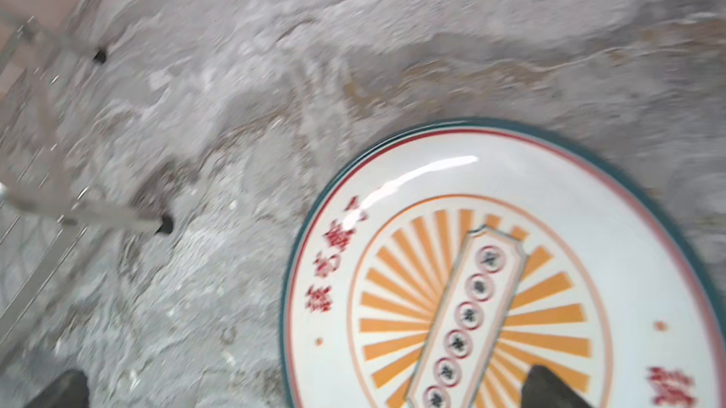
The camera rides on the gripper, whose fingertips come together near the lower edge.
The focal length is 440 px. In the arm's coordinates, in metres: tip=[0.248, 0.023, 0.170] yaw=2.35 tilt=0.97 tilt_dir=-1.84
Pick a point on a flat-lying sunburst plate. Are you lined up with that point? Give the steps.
Flat-lying sunburst plate: pixel (482, 258)
Spot straight below the gripper: (486, 340)
Gap right in the image ≈ 0.003 m
Gap up in the image ≈ 0.037 m
Image right, in the arm's axes = (cos(yaw), sin(yaw)) = (cos(2.35), sin(2.35)) = (-0.703, 0.711)
Image up, in the arm's axes = (-sin(yaw), cos(yaw)) = (-0.711, -0.703)
Move = gap right * image right + gap up * image up = 0.003 * (-0.703, 0.711) + 0.037 * (-0.711, -0.703) = (-0.028, -0.024) m
Goal = tip + move = (0.248, 0.023) + (-0.028, -0.024) = (0.220, -0.001) m
Length of the move = sqrt((-0.028)^2 + (-0.024)^2) = 0.037 m
Lined up (within 0.02 m)? 0.037 >= 0.02, so no
